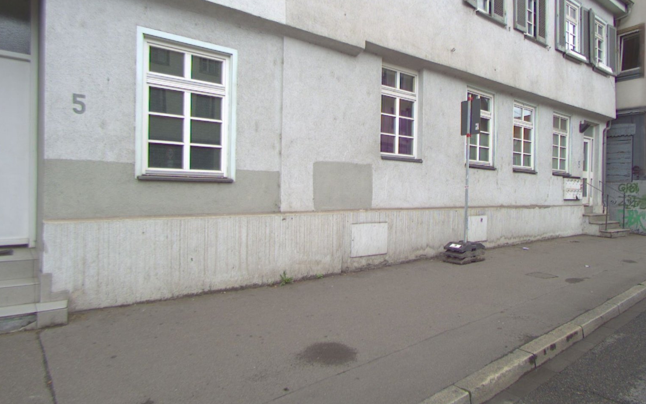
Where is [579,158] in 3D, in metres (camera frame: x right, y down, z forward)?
(7.70, -1.25, 12.23)

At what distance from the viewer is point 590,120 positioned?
12.9 m

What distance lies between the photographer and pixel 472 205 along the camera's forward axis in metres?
8.86

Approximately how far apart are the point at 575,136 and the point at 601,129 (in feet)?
6.30

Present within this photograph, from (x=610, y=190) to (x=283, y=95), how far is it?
12.9m

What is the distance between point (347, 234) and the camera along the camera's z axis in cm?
685

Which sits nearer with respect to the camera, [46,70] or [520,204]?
[46,70]

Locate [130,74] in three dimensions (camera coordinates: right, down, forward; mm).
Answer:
(-2242, -1434, 5053)

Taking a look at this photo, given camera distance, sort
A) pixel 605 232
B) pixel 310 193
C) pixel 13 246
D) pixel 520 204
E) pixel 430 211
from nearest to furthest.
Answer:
pixel 13 246, pixel 310 193, pixel 430 211, pixel 520 204, pixel 605 232

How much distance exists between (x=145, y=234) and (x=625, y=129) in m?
14.9

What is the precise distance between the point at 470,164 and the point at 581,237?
464 cm

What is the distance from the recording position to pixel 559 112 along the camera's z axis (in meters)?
11.6

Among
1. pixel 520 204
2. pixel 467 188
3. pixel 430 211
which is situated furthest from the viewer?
pixel 520 204

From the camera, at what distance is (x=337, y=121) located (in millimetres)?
6831

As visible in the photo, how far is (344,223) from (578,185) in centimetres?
891

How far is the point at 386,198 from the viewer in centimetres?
751

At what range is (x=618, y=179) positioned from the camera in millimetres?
13605

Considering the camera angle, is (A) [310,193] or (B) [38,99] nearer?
(B) [38,99]

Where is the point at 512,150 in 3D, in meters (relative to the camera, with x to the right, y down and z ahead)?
(4.69, -1.21, 10.18)

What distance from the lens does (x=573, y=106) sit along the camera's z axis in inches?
460

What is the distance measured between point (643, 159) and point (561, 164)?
352cm

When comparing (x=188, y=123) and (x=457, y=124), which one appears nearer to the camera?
(x=188, y=123)

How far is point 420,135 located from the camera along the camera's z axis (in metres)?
8.02
